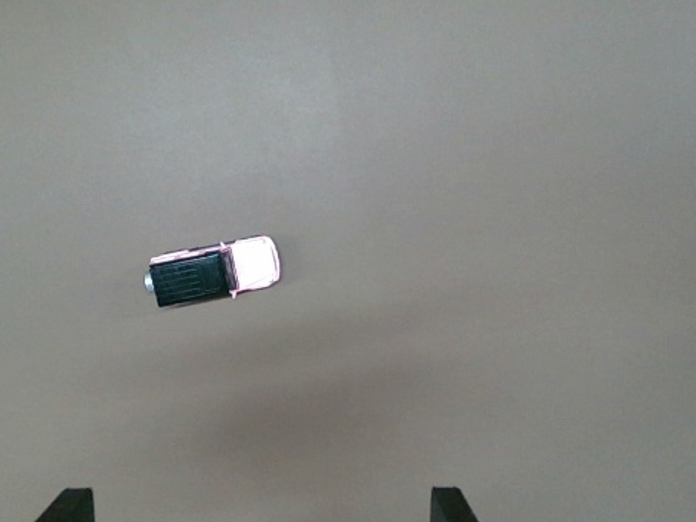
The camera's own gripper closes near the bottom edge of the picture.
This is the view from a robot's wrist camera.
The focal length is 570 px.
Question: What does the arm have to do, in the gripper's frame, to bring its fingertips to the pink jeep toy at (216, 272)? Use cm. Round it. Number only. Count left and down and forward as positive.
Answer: +7, -4, +40

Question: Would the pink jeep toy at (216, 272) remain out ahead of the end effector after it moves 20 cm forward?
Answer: yes

